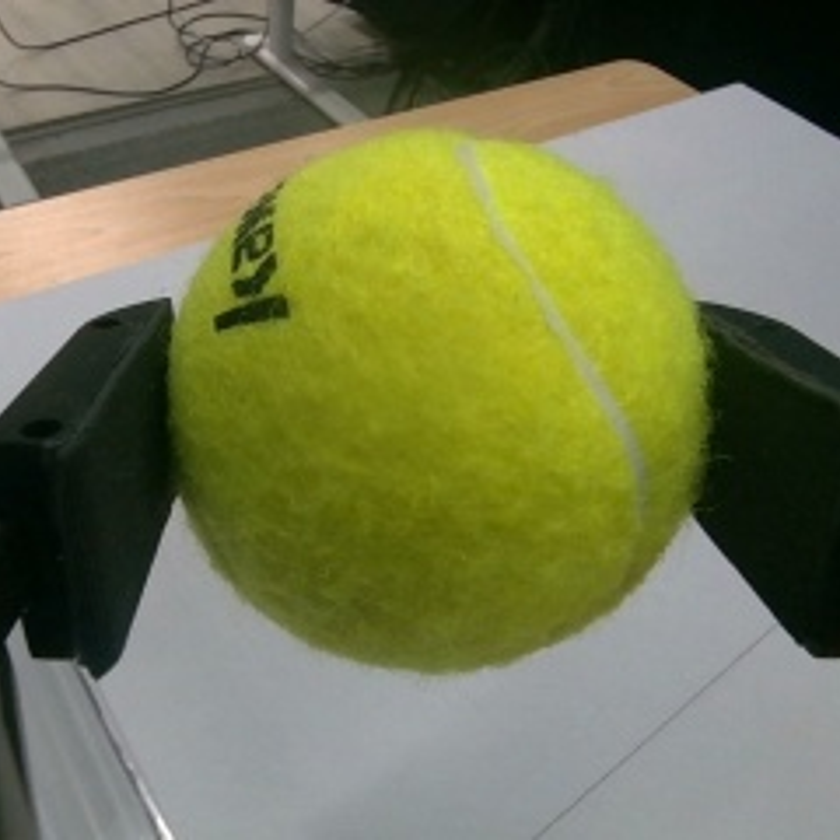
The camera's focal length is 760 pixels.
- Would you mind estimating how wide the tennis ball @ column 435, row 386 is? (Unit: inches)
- 2.5 inches
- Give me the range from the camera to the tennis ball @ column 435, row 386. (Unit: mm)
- 77 millimetres
